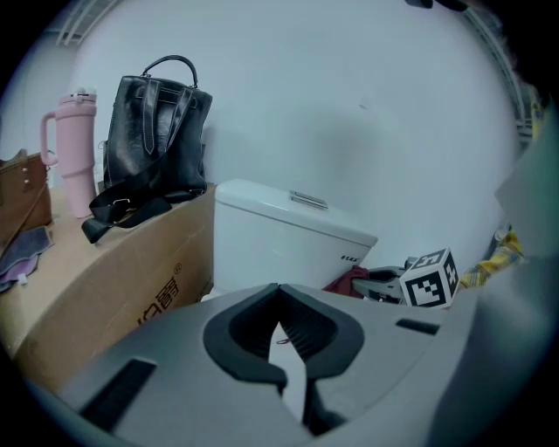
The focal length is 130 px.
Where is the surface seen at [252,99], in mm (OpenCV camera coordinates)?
(-80, -378, 318)

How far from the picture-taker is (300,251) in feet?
0.868

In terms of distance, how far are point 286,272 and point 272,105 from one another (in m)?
0.477

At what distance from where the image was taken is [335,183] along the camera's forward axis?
40.5 cm

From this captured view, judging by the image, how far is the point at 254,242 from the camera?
0.267 meters

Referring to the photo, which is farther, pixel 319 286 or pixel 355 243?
pixel 319 286

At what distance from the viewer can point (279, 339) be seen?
26.5cm

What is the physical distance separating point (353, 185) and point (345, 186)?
29 mm

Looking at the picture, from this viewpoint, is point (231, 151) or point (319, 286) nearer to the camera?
point (319, 286)

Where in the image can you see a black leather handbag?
(158, 132)

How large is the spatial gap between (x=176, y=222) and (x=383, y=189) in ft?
2.103

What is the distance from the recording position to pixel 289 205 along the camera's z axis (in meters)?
0.244

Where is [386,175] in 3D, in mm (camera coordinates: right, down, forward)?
(377, -164, 372)

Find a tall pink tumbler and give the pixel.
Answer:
[74, 153]

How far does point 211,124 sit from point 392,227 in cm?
78.6

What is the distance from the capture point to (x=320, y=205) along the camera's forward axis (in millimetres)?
271

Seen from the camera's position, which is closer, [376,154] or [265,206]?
[265,206]

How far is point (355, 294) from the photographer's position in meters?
0.246

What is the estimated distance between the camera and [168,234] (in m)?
0.249
